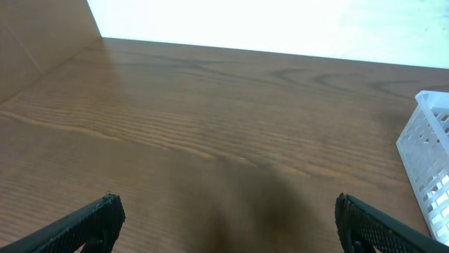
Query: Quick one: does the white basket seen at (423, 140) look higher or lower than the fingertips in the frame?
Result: higher
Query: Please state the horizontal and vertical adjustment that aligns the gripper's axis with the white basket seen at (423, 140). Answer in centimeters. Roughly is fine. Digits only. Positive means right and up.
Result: 25, -7
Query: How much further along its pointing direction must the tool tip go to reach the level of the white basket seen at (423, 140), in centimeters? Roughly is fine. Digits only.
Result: 18
